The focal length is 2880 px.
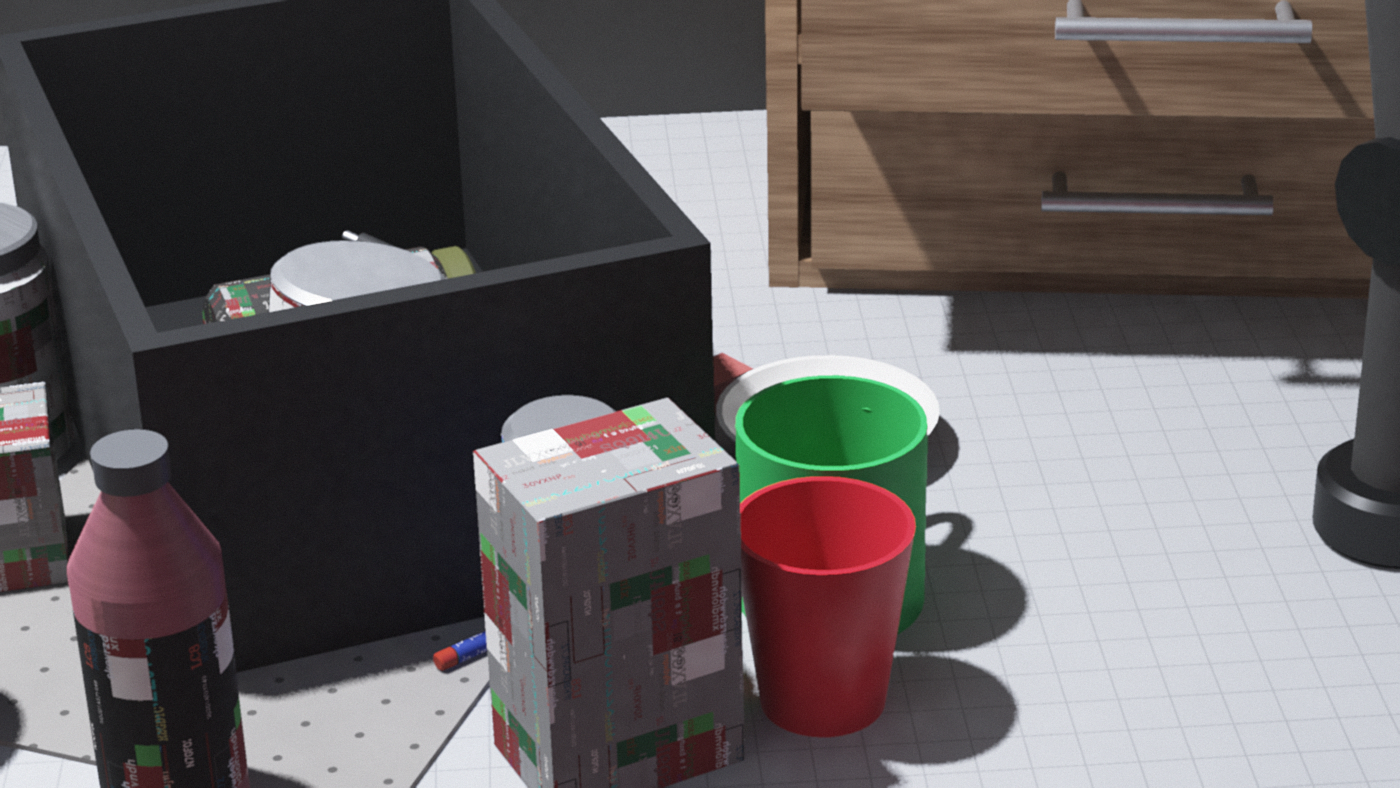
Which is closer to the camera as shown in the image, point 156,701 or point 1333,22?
point 156,701

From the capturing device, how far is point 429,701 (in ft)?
4.176

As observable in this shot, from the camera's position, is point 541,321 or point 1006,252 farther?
point 1006,252

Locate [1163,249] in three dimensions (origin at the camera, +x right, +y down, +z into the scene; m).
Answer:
(0.254, -0.079, 1.577)

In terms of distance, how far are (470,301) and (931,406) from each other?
0.301m

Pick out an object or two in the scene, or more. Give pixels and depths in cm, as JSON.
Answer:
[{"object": "cup", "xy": [824, 614], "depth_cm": 120.6}]

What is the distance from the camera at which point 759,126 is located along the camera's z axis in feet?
5.960

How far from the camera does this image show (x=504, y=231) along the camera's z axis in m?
1.571

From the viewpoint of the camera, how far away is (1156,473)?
56.53 inches

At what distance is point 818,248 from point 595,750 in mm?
476

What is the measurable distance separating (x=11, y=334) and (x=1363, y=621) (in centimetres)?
66.2

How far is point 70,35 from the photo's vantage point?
4.977 ft

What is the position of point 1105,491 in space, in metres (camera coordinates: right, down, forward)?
(0.201, 0.048, 1.422)

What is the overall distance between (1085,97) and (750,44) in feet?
1.367

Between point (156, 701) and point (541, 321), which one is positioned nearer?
point (156, 701)

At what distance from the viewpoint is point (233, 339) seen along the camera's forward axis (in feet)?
3.998

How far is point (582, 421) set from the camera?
1194mm

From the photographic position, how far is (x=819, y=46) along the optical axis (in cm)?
143.7
